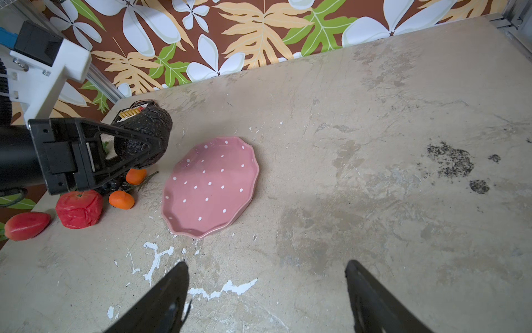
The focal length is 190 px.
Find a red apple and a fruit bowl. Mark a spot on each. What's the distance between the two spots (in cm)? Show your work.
Red apple: pixel (79, 209), depth ≈ 36.9 cm
Fruit bowl: pixel (210, 187), depth ≈ 35.1 cm
Difference in the image plane ≈ 26.8 cm
Depth difference = 36.9 - 35.1 = 1.8 cm
Straight-line distance = sqrt(difference in the image plane^2 + depth difference^2) = sqrt(26.8^2 + 1.8^2) = 26.9 cm
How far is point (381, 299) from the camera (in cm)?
6.6
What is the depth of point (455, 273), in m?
0.201
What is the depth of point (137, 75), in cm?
69.5
